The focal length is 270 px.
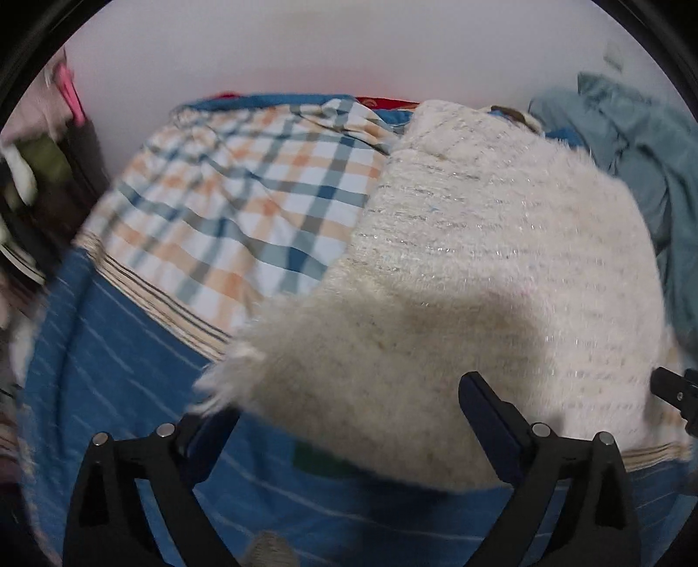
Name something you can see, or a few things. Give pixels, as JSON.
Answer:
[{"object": "plaid sheet", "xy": [244, 204]}, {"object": "plain white wall", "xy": [349, 47]}, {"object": "fuzzy cream knitted sweater", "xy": [471, 271]}, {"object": "blue striped bedding", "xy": [108, 375]}]

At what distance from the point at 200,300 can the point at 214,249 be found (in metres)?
0.074

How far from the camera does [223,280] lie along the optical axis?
0.311 metres

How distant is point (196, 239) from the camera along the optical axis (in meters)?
0.338

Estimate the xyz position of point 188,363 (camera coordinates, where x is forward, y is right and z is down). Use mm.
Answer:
(269, -184, 72)

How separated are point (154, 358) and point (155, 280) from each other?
111 millimetres

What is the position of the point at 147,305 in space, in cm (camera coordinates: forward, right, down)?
(29.3, -26.9, 0.6)

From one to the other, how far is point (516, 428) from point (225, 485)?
0.283 m

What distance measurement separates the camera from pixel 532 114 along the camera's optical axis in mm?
548

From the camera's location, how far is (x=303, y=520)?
20.5 cm

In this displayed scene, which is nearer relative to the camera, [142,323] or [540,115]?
[142,323]

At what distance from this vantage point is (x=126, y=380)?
253 mm

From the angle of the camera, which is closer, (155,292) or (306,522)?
(306,522)

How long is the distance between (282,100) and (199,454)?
71.6 centimetres

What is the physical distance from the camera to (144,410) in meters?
0.240

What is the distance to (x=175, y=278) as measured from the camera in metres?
0.310

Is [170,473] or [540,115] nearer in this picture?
[170,473]

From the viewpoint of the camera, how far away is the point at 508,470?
63 millimetres
